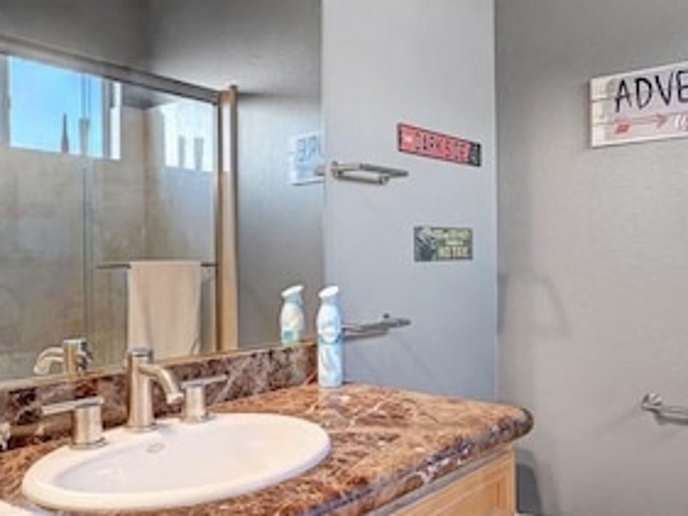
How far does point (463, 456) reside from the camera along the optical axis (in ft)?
3.62

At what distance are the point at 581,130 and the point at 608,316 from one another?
0.62m

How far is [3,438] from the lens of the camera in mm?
1078

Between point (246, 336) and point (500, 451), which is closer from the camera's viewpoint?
point (500, 451)

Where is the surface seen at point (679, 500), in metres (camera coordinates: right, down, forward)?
(1.01, 0.73, 1.92)

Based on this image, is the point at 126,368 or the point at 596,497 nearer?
the point at 126,368

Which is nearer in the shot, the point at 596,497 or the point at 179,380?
the point at 179,380

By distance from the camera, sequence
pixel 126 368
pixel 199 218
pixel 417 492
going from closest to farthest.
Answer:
pixel 417 492
pixel 126 368
pixel 199 218

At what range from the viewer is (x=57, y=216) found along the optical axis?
119cm

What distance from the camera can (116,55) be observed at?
1295mm

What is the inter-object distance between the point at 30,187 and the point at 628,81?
5.68 feet

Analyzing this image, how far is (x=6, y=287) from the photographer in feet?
3.68

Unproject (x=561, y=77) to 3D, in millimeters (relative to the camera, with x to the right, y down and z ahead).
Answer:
(738, -609, 2162)

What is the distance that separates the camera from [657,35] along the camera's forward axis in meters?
1.96

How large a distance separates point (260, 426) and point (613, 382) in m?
1.31

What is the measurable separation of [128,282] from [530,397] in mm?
1500

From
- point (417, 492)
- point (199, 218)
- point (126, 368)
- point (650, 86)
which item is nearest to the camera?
point (417, 492)

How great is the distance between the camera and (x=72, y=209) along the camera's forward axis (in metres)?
1.21

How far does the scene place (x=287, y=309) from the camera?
5.19 feet

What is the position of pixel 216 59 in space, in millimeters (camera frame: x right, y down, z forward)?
(-290, -456, 1496)

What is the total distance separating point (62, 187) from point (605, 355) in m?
1.68

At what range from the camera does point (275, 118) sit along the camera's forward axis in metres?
1.60

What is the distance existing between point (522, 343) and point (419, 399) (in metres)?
0.95
